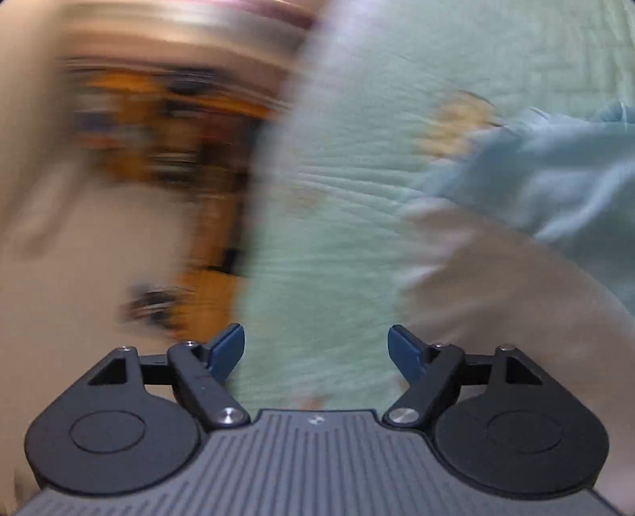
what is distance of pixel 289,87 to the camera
1825 mm
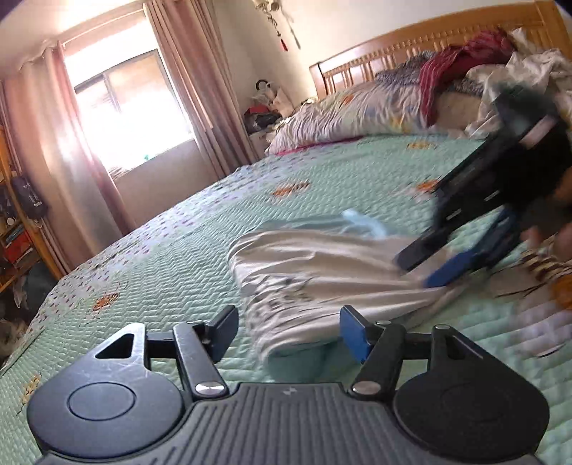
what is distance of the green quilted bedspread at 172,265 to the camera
570 mm
